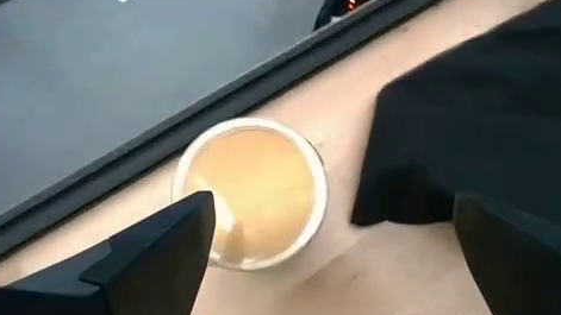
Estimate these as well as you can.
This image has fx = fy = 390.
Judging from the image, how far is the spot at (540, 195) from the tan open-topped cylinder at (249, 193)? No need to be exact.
16 cm
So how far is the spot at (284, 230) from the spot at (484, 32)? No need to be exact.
22 cm
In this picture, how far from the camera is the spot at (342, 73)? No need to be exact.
28 cm
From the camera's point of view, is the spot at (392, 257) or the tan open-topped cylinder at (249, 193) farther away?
the spot at (392, 257)
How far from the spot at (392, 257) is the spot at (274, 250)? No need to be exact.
13 cm
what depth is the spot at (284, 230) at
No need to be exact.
14 cm
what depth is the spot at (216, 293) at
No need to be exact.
24 cm
